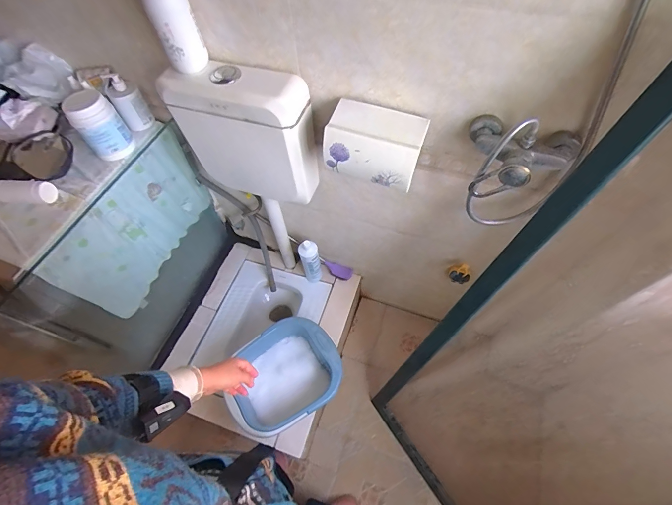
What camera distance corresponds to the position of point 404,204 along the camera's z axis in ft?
3.299

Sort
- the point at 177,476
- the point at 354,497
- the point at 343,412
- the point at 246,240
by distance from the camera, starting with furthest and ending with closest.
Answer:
the point at 246,240 > the point at 343,412 > the point at 354,497 > the point at 177,476

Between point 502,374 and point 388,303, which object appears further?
point 388,303

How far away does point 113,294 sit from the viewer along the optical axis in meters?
1.022

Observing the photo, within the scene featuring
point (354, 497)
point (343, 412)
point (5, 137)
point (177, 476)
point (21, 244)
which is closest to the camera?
point (177, 476)

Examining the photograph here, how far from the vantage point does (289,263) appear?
1483 millimetres

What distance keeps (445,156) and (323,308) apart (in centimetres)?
85.0

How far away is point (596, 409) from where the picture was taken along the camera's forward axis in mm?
683

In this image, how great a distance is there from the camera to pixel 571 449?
75.7 cm

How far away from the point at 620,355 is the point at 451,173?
50.6cm

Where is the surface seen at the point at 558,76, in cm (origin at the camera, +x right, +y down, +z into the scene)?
(38.3, -30.3, 57.7)

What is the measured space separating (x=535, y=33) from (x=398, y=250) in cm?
82.5

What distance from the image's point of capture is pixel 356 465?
127.6 centimetres

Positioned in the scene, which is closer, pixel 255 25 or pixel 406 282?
pixel 255 25

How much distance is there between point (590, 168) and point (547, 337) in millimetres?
369

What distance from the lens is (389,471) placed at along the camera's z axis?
1.249 metres

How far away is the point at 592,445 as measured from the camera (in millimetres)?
705

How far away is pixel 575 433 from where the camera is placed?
2.391ft

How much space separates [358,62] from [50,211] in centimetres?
83.1

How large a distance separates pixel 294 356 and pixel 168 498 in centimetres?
99.1

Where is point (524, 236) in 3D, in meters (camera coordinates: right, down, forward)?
(0.364, -0.031, 0.646)

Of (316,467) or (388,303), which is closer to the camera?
(316,467)

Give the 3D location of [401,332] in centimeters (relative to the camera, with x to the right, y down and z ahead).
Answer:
(29.7, 36.4, 152.2)
